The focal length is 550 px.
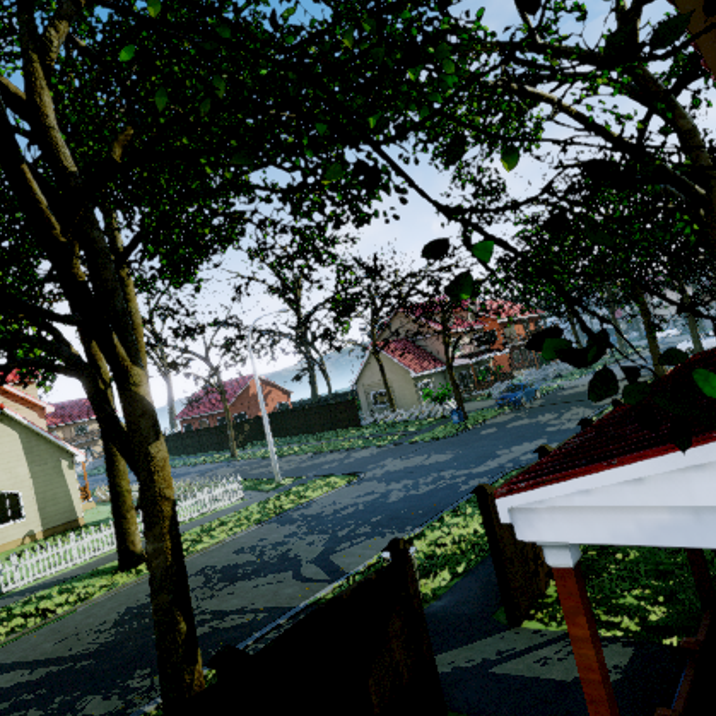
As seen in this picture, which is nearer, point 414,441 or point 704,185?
point 704,185

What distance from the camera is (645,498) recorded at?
10.5 ft

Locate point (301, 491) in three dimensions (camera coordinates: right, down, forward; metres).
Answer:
(-2.64, 5.85, 24.24)

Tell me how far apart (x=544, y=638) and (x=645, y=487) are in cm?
669

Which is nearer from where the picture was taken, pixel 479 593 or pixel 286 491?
pixel 479 593

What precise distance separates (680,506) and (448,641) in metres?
7.21

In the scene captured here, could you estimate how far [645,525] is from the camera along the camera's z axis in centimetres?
324

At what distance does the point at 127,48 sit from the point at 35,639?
47.2 feet

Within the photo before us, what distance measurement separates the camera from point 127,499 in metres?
17.6

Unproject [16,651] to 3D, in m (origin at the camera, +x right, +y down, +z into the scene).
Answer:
(-8.11, 6.94, 12.29)

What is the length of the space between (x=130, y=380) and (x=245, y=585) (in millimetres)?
7745

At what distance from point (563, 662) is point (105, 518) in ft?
80.9

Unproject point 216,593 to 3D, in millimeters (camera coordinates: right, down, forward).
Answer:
(-3658, 5941, 13711)

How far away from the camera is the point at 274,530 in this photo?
18.8m

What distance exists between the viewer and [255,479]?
31211mm

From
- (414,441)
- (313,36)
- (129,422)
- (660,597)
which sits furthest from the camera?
(414,441)

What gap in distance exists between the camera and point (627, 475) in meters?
3.23

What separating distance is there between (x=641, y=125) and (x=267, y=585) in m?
12.4

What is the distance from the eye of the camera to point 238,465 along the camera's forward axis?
39010mm

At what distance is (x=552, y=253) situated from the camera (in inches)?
743

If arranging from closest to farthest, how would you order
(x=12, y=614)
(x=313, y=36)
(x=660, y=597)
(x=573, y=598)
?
(x=573, y=598)
(x=313, y=36)
(x=660, y=597)
(x=12, y=614)

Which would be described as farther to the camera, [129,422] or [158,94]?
[129,422]

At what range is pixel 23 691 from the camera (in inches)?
404
